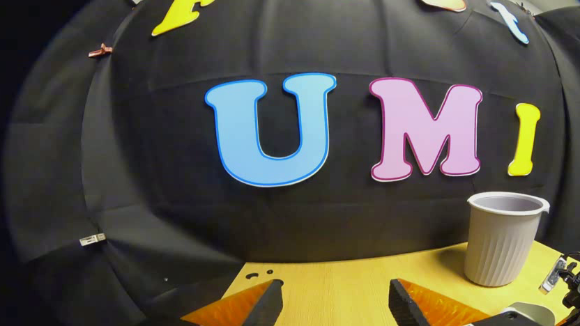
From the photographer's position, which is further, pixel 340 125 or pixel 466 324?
pixel 340 125

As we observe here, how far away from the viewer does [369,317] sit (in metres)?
0.356

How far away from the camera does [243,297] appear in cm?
10.8

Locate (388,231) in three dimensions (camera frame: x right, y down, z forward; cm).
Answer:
(28.5, 22.7, 57.6)

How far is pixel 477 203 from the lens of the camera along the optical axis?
451 mm

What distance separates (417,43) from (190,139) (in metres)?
0.700

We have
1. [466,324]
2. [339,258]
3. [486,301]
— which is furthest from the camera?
[339,258]

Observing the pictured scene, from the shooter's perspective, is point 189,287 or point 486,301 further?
point 189,287

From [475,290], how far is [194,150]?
0.855m

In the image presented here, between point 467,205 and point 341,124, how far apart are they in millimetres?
506

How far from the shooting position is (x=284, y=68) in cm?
52.5

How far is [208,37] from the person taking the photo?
0.530 meters

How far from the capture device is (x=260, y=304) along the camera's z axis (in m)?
0.099

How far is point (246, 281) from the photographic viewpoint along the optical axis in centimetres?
57.0

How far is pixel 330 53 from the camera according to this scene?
0.512m

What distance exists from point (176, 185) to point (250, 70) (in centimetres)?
40.7

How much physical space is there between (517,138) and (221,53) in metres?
1.017

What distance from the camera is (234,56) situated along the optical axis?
1.749ft

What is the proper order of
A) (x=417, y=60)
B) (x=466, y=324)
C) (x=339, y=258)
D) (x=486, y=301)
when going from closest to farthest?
1. (x=466, y=324)
2. (x=486, y=301)
3. (x=417, y=60)
4. (x=339, y=258)

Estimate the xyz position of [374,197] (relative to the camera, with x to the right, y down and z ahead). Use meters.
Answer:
(0.226, 0.104, 0.560)

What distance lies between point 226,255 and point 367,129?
0.579 meters

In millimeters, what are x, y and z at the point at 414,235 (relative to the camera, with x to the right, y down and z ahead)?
(375, 248, 570)

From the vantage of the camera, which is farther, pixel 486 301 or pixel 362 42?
pixel 362 42
